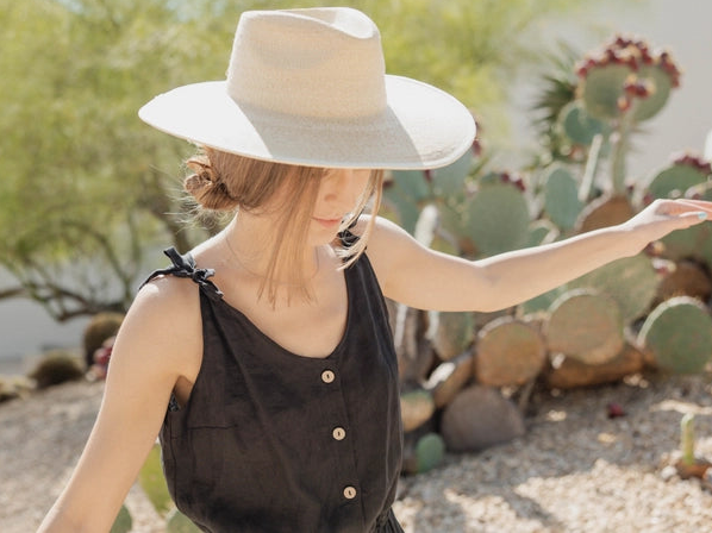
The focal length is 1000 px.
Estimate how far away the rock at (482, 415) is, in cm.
304.7
